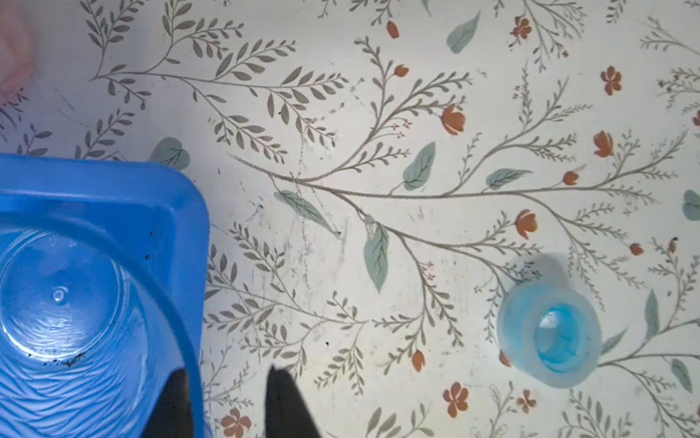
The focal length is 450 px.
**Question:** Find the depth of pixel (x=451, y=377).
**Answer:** I'd say 30.1 cm.

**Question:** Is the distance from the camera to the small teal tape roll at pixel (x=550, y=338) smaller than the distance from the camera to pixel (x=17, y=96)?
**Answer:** no

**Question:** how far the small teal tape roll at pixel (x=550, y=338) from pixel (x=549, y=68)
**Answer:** They're about 15.2 cm apart.

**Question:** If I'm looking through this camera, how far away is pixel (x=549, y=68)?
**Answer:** I'd say 31.6 cm.

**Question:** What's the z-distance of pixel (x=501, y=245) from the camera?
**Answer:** Somewhere near 31.0 cm.

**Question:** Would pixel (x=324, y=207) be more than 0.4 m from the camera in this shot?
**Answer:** no

